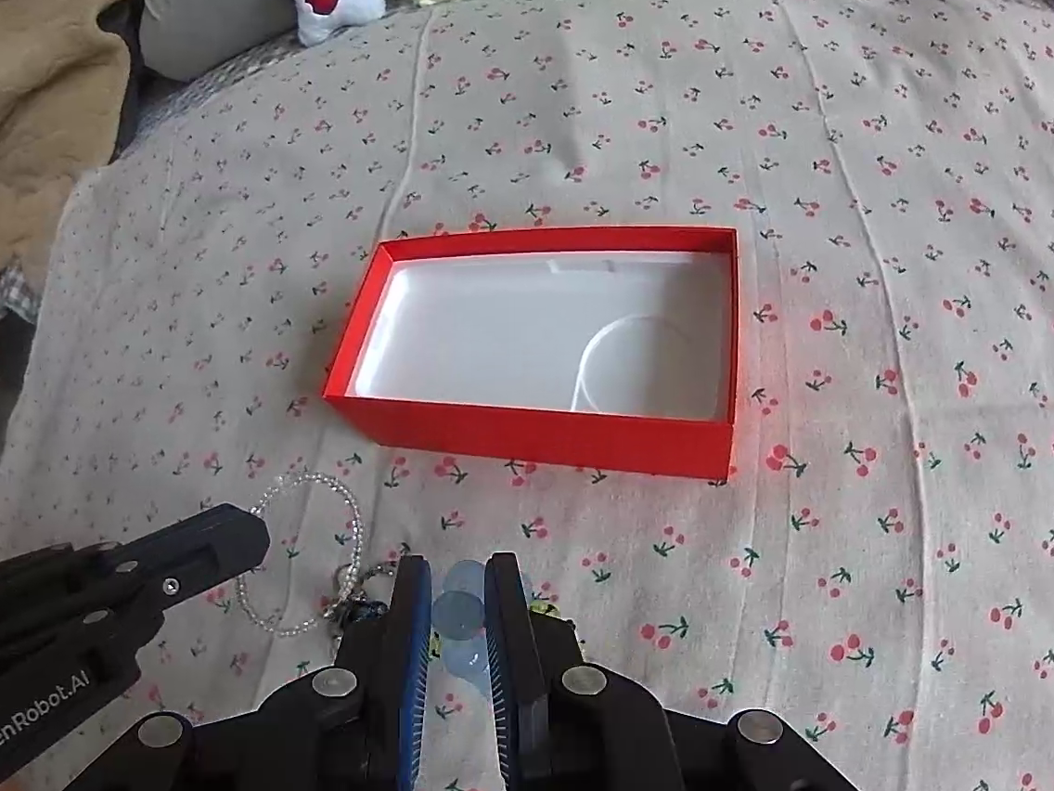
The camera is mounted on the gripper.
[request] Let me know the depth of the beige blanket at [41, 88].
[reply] ~24 in
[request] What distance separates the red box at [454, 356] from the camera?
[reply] ~10 in
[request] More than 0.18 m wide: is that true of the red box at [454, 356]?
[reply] No
